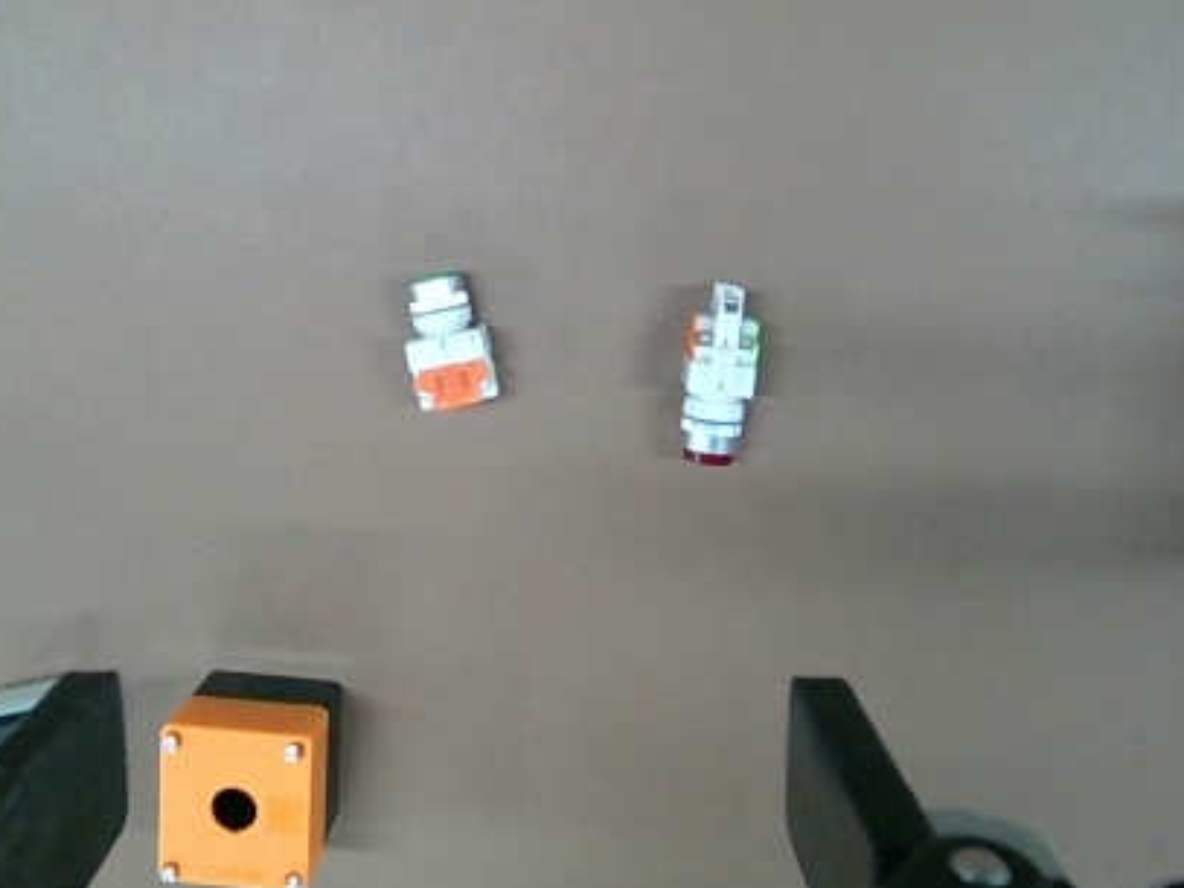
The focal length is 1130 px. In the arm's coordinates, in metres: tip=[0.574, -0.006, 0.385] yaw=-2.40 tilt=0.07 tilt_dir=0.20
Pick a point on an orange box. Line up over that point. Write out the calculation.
Orange box: pixel (248, 746)
Going straight down, the gripper lands at: (555, 399)
Gap right in the picture ~ -0.142 m
Gap up in the picture ~ -0.151 m
Picture right, in the arm's axes = (cos(yaw), sin(yaw)) = (cos(-2.40), sin(-2.40)) = (-0.737, -0.675)
Picture up, in the arm's axes = (-sin(yaw), cos(yaw)) = (0.675, -0.737)
Move = gap right * picture right + gap up * picture up = -0.142 * (-0.737, -0.675) + (-0.151) * (0.675, -0.737) = (0.003, 0.207) m
New position = tip + move = (0.574, -0.006) + (0.003, 0.207) = (0.577, 0.201) m
Distance to move = sqrt(0.003**2 + 0.207**2) = 0.207 m
Lined up before the move (within 0.02 m)? 0.207 >= 0.02, so no
